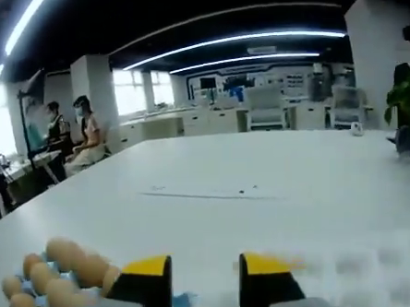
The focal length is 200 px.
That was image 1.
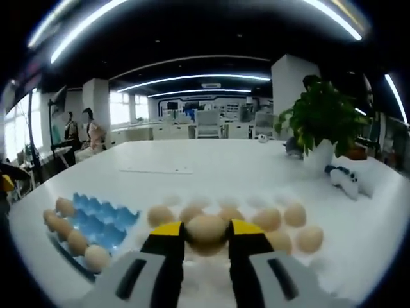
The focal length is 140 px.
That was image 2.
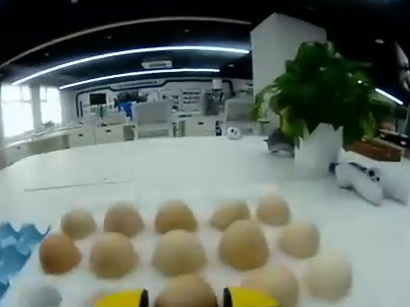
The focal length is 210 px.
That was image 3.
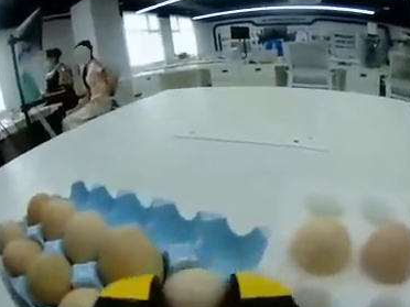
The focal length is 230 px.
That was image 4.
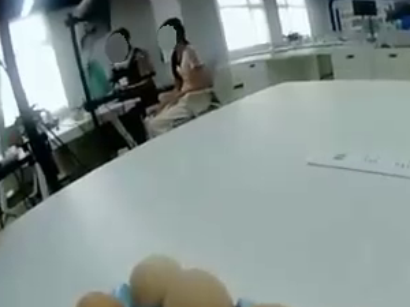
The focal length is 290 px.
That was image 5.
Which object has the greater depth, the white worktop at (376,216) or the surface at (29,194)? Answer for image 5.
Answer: surface at (29,194)
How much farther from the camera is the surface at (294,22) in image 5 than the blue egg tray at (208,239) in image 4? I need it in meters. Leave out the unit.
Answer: 5.59
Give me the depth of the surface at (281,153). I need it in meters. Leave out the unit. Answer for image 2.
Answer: 0.60
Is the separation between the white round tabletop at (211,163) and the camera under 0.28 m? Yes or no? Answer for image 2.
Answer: No.
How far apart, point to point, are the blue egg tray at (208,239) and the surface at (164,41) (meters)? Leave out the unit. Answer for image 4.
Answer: 6.29
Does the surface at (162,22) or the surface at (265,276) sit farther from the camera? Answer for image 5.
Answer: surface at (162,22)
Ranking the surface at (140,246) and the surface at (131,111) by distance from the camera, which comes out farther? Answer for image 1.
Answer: surface at (131,111)
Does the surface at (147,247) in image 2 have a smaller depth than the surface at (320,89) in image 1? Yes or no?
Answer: Yes.
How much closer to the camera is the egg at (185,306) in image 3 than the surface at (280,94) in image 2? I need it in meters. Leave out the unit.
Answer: 2.60
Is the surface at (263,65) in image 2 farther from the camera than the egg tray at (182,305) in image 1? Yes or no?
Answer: Yes.
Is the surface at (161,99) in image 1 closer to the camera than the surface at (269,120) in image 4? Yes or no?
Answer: No.
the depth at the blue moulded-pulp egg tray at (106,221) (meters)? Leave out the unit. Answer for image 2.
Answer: 0.15
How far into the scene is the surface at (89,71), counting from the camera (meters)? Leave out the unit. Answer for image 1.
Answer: 3.40
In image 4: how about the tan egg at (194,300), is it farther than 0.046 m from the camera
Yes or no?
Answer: Yes.
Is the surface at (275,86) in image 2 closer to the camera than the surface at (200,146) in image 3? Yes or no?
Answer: No.
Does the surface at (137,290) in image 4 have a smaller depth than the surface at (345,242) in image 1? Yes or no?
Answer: Yes.
